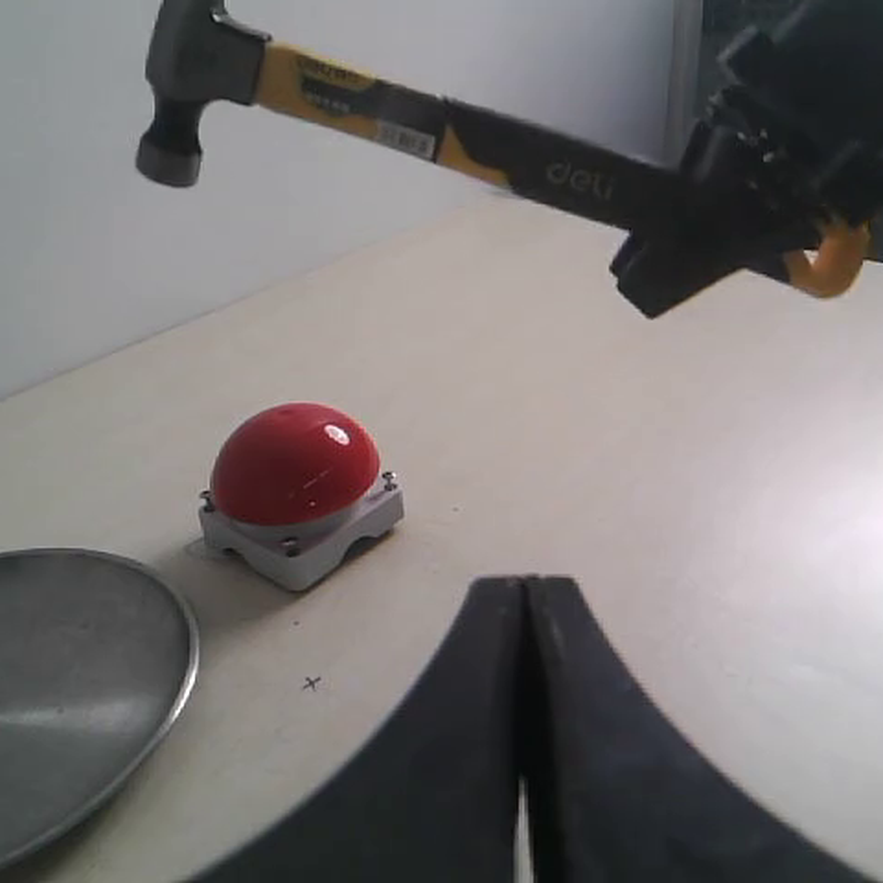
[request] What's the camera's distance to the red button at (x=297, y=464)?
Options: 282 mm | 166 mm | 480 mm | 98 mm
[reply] 480 mm
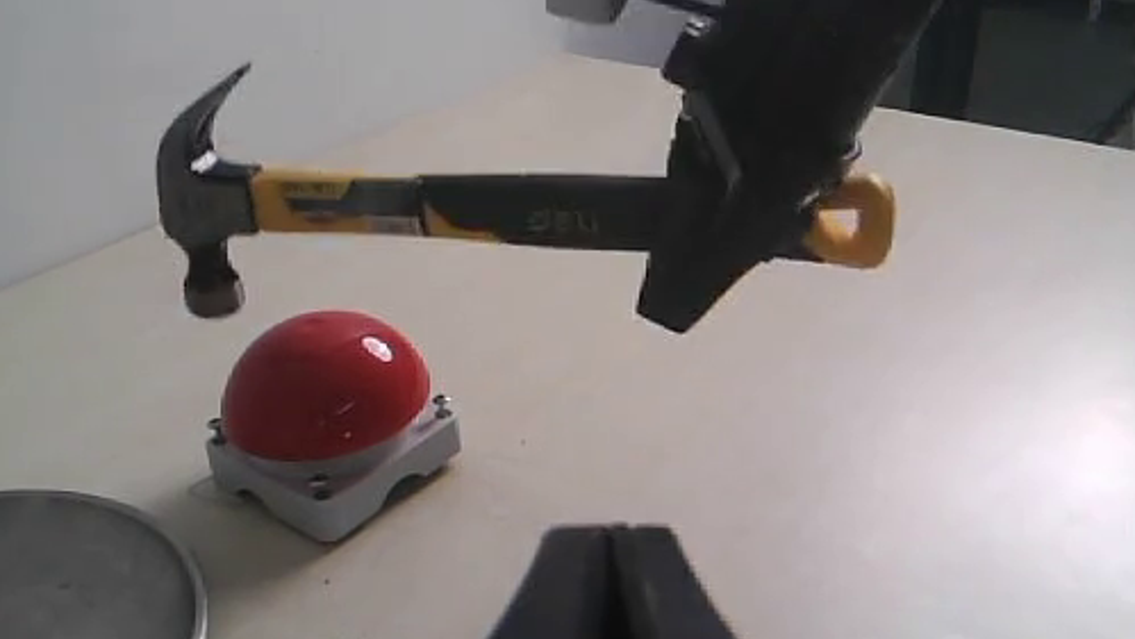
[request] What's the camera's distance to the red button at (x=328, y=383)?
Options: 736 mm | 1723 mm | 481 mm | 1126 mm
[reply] 481 mm
